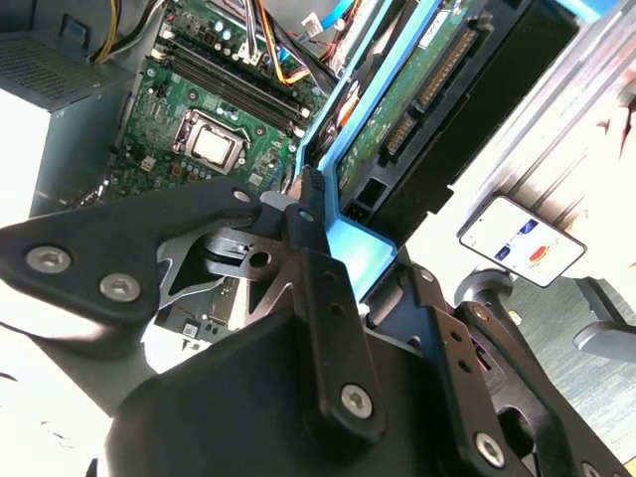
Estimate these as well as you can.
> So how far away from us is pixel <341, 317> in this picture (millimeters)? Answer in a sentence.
Pixel <341, 317> is at a depth of 79 millimeters.
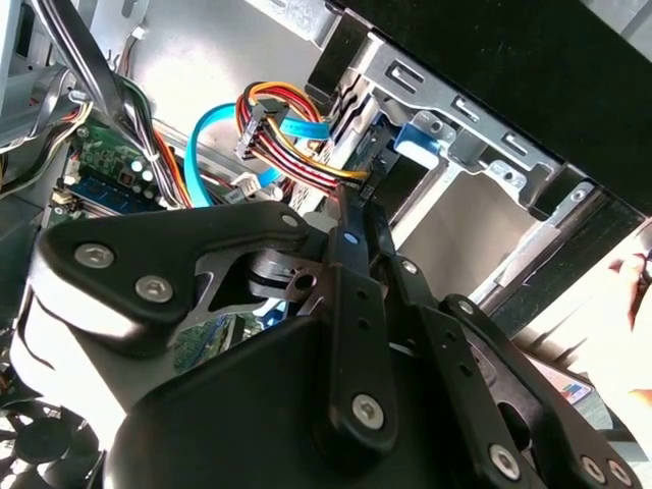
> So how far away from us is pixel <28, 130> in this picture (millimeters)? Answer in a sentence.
Pixel <28, 130> is at a depth of 219 millimeters.
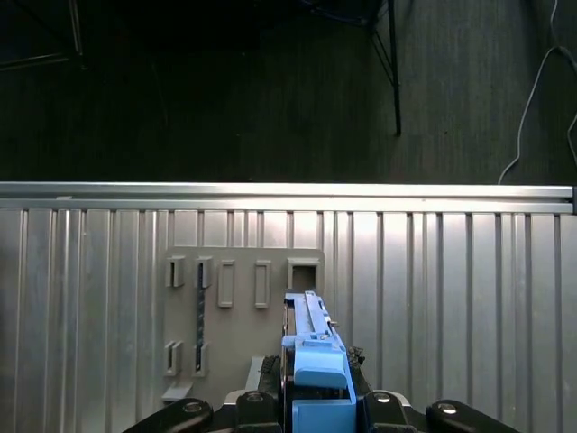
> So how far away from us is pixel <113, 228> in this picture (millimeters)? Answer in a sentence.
Pixel <113, 228> is at a depth of 473 millimeters.
